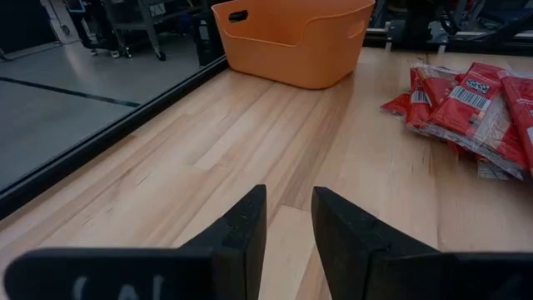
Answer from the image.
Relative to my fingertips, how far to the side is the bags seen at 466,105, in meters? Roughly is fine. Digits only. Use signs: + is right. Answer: 0.21
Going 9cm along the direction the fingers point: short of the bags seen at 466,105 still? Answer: Yes
